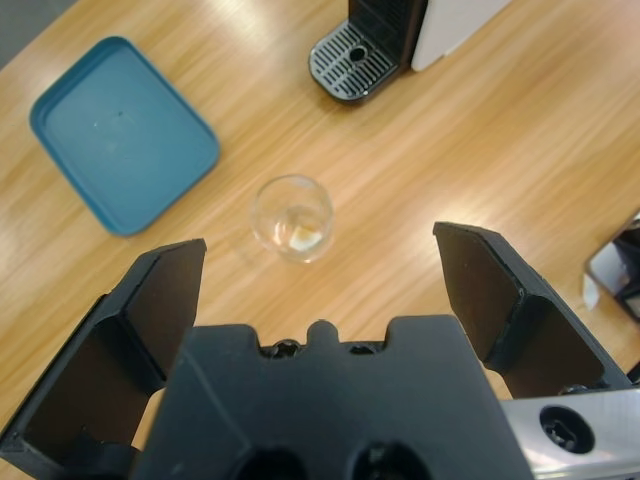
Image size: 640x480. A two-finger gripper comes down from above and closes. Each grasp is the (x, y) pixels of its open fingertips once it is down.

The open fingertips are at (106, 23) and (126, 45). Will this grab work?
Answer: No

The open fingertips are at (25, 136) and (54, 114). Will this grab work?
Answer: No

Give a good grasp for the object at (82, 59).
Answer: [[63, 189], [80, 173]]

